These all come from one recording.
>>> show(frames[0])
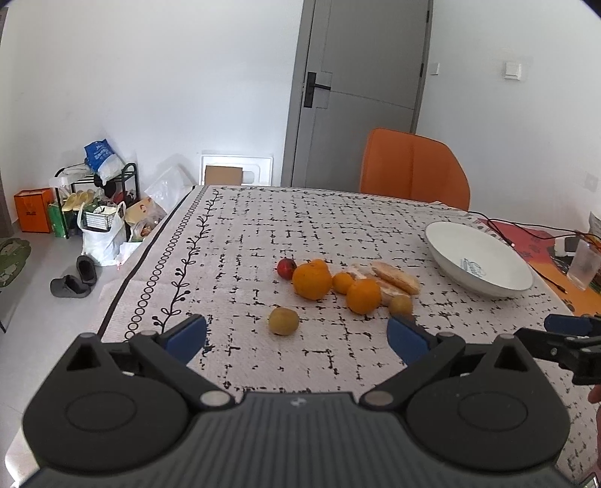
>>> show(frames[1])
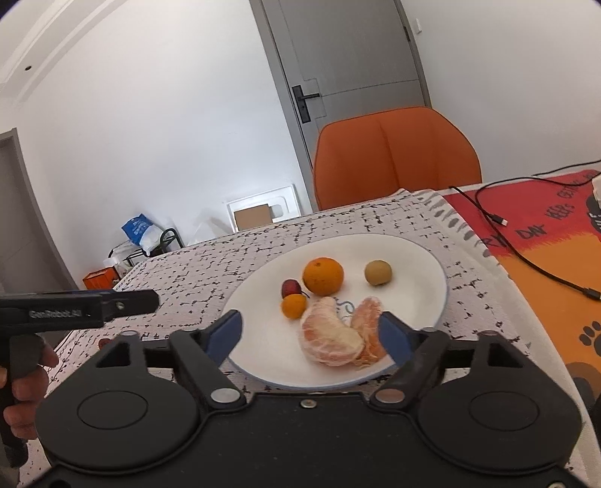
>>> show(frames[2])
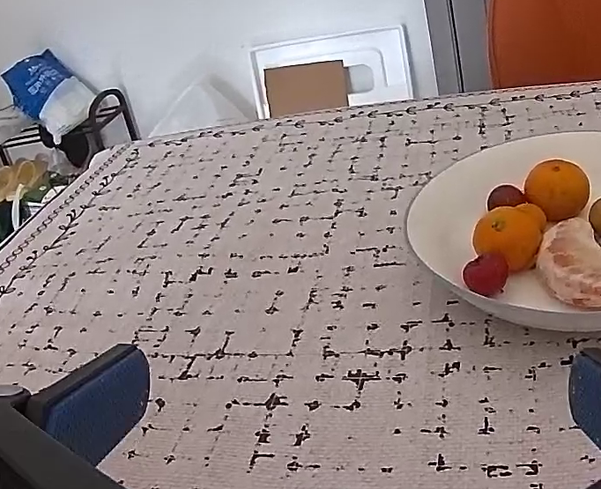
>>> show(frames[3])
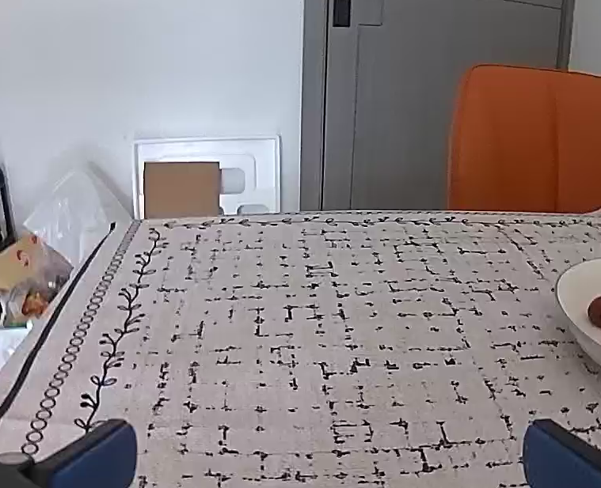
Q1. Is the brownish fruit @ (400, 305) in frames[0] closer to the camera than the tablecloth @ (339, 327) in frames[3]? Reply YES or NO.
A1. YES

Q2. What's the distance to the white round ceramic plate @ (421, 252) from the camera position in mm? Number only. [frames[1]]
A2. 253

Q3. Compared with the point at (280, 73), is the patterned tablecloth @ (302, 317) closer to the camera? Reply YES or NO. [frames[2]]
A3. YES

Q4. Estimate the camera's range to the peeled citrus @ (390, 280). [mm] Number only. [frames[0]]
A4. 314

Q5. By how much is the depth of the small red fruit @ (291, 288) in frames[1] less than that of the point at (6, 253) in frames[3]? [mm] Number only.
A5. 1382

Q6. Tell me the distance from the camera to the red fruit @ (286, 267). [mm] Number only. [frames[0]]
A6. 314

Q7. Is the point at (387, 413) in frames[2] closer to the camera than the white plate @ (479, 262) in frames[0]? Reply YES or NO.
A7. YES

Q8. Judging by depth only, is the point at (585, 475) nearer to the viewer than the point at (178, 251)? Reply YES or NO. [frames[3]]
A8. YES

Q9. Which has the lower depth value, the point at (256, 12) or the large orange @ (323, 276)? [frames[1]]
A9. large orange @ (323, 276)

